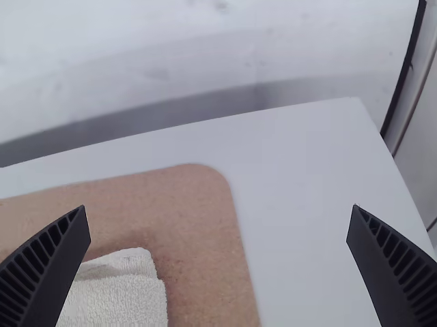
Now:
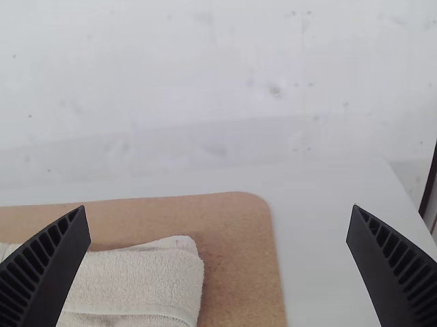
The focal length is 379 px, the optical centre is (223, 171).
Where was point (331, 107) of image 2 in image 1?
[287, 20]
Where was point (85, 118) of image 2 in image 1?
[13, 69]
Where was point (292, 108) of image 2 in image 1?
[242, 24]
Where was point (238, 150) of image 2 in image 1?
[183, 72]
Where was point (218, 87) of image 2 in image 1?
[154, 11]
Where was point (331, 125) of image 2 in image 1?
[287, 38]
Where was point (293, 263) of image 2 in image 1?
[264, 263]
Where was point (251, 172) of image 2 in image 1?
[202, 131]
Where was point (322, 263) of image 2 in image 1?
[298, 261]
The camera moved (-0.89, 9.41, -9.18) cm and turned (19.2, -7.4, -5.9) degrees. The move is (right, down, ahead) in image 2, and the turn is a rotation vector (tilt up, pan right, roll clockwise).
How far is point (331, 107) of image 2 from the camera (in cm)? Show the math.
Same point in image 1: (287, 20)
Lens distortion: too large to triangulate
Depth by eye ~ 75.0 cm
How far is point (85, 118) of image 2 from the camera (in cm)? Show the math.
Same point in image 1: (13, 69)
Lens distortion: too large to triangulate
Depth by eye ~ 75.9 cm
